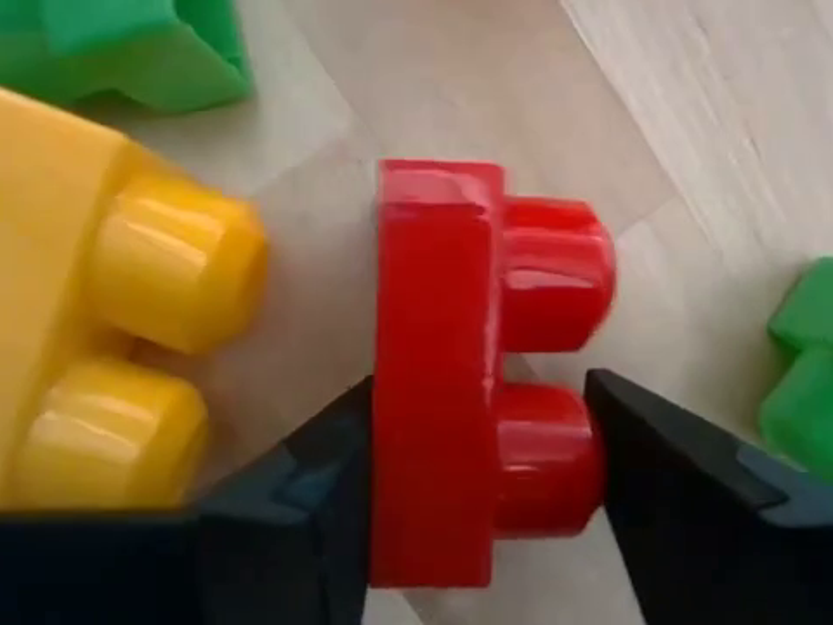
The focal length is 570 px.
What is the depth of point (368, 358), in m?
0.113
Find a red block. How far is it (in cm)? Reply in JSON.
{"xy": [460, 363], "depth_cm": 8.5}
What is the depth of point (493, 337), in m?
0.086
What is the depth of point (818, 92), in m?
0.120
